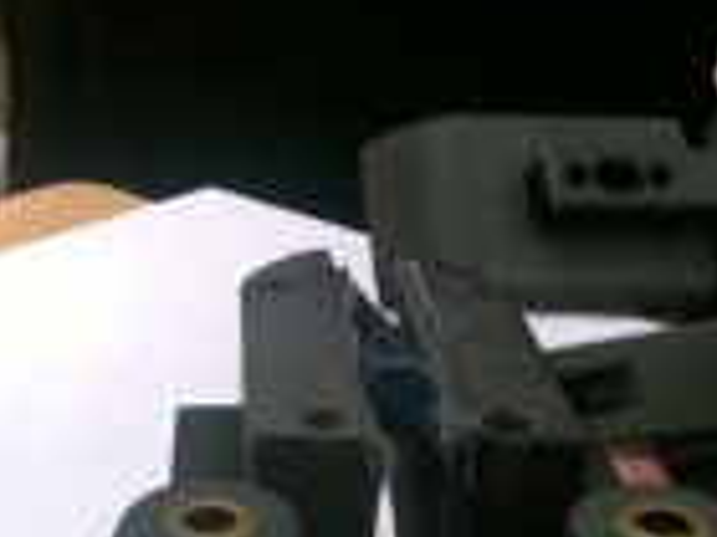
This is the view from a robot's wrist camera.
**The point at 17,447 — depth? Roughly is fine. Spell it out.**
Three hundred sixty-one millimetres.

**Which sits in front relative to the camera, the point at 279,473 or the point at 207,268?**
The point at 279,473.

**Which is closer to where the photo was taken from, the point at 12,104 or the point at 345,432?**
The point at 345,432.

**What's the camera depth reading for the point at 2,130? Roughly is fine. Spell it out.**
One thousand nine hundred thirty-two millimetres.

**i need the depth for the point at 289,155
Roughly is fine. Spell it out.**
One thousand two hundred ninety-two millimetres.

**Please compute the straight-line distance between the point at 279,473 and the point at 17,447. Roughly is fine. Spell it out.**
Three hundred four millimetres.

